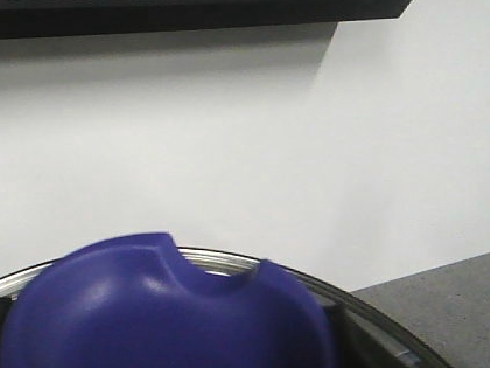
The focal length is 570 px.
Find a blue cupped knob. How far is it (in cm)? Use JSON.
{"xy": [152, 367], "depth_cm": 10.7}
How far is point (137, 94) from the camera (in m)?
0.440
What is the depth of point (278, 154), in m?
0.519
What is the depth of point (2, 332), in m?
0.101
